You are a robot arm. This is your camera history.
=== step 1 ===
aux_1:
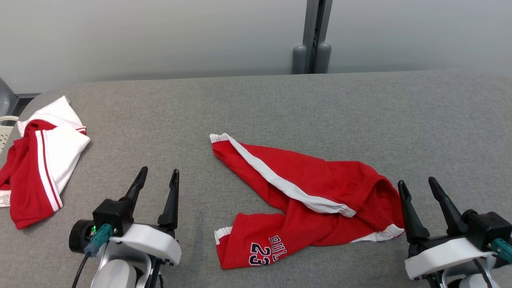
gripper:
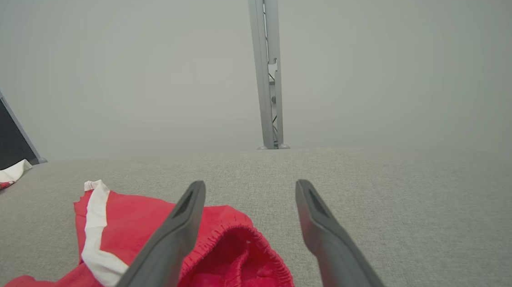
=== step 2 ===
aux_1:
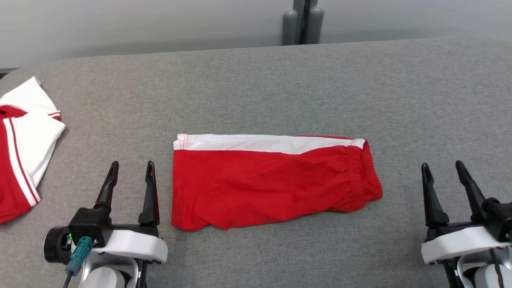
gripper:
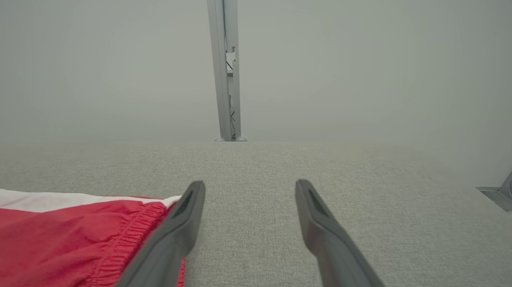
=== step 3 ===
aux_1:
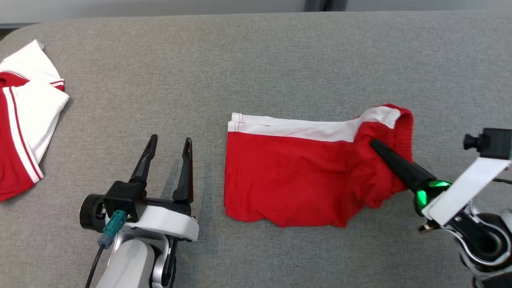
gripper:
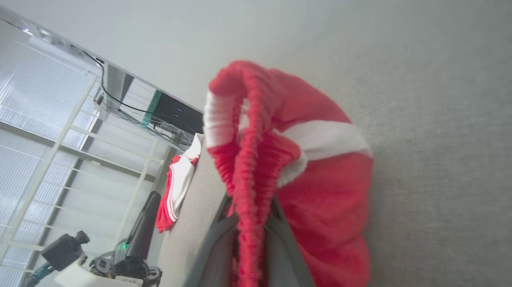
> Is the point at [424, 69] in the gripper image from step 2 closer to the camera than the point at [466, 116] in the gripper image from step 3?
Nope
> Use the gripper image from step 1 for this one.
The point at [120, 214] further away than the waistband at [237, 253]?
Yep
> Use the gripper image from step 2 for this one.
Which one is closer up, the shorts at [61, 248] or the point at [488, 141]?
shorts at [61, 248]
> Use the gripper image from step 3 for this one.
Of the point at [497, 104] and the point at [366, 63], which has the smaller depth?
point at [497, 104]
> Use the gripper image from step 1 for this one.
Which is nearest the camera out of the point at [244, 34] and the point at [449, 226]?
point at [449, 226]
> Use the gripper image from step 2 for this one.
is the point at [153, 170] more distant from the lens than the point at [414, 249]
Yep
